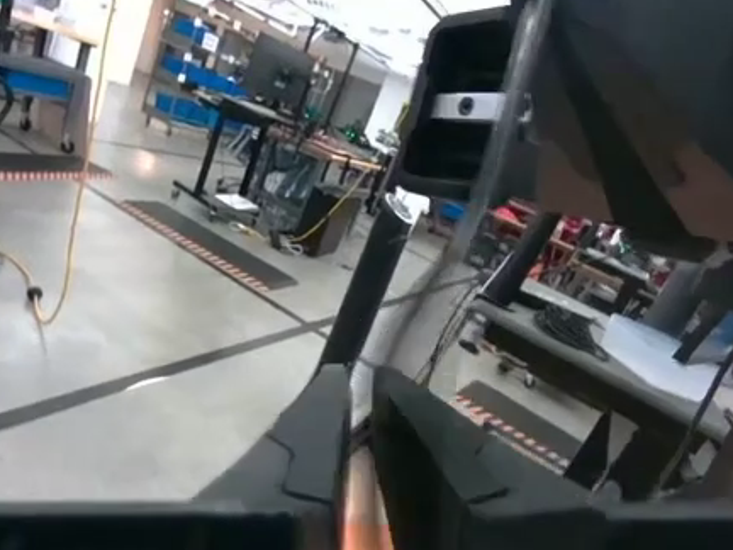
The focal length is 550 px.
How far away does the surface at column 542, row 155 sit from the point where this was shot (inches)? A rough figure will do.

5 in, roughly.

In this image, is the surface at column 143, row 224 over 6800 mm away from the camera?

no

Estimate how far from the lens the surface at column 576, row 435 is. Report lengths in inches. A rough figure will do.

Somewhere near 130 in.

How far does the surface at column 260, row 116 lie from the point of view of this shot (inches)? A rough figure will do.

Roughly 176 in from the viewpoint.

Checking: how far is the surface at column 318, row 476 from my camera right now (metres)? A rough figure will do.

About 0.06 m from the camera.

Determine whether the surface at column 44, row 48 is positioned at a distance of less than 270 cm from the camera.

no

